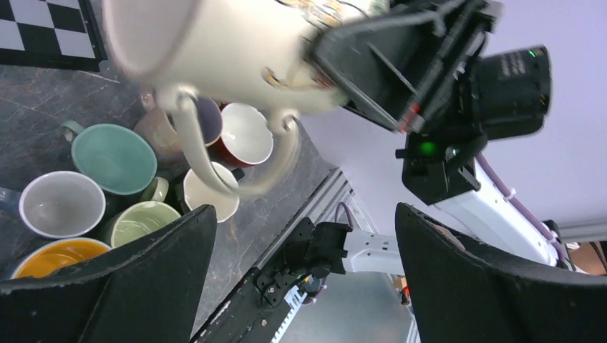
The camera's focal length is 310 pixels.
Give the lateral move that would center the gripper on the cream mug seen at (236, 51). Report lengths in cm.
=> About 2.5 centimeters to the left.
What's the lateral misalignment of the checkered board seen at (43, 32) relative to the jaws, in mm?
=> Approximately 321 millimeters to the left.
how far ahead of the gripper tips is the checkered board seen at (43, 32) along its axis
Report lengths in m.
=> 0.293 meters along the approach axis.
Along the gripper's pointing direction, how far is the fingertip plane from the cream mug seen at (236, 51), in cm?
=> Estimated 2.9 centimeters.
